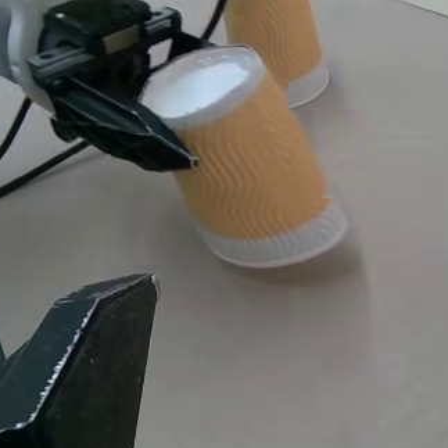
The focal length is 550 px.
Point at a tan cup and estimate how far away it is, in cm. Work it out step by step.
Pixel: (265, 210)
Endpoints: (190, 53), (291, 262)
Size in pixels = sqrt((291 - 190)^2 + (262 - 53)^2) = 232 px
True size ≈ 10.5 cm
Depth = focal length * true size / size in pixels = 550 * 10.5 / 232 = 24.9 cm
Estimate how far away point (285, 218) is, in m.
0.249
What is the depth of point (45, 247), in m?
0.320
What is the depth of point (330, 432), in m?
0.213
